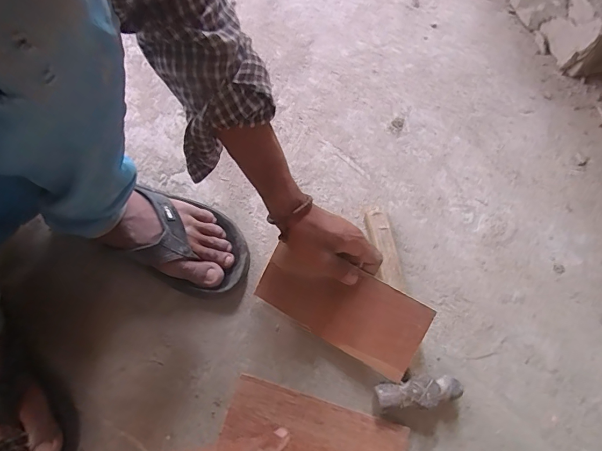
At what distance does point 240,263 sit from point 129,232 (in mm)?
138

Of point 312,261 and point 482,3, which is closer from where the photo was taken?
point 312,261

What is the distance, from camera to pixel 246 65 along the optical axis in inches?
14.22

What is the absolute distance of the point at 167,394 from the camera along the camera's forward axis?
457 mm

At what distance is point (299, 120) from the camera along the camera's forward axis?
2.055ft

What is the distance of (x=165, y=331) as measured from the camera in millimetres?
488

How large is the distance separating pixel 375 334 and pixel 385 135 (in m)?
0.318

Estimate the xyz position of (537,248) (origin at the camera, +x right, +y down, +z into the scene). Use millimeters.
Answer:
(324, 31, 541)

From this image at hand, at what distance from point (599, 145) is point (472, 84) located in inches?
8.45

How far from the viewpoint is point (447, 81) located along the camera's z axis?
66.7 cm

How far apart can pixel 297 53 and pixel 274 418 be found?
57.0cm

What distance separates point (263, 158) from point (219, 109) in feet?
0.210

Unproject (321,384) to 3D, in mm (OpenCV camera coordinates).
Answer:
(24, 186, 463)

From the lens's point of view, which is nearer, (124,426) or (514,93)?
(124,426)

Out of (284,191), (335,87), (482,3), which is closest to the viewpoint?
(284,191)

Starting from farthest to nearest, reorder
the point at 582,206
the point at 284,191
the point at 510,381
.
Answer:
1. the point at 582,206
2. the point at 510,381
3. the point at 284,191

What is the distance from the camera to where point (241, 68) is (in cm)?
35.7

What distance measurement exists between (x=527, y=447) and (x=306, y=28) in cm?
70.7

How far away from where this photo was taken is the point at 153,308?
499 mm

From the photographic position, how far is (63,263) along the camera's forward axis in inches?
20.68

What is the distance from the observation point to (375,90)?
657 millimetres

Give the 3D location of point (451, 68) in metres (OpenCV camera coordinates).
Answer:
(0.261, -0.272, 0.683)

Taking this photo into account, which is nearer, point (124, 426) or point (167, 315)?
point (124, 426)
